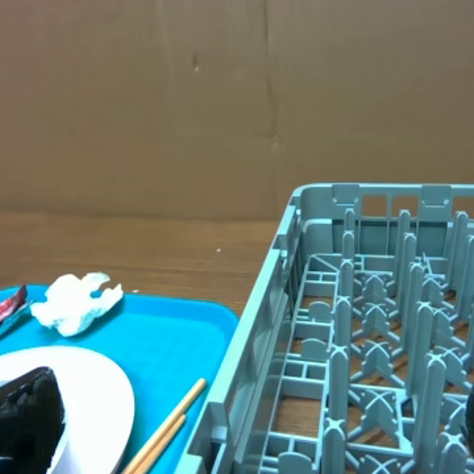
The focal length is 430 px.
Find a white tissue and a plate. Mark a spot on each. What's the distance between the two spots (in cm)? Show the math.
White tissue: pixel (71, 310), depth ~ 40.7 cm
Plate: pixel (95, 386), depth ~ 32.7 cm
Offset in the image plane ~ 7.0 cm
Depth offset = 40.7 - 32.7 = 8.0 cm
Distance = sqrt(offset in the image plane**2 + depth offset**2) = sqrt(7.0**2 + 8.0**2) = 10.6 cm
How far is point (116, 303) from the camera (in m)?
0.446
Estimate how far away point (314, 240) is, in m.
0.489
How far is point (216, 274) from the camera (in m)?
0.514
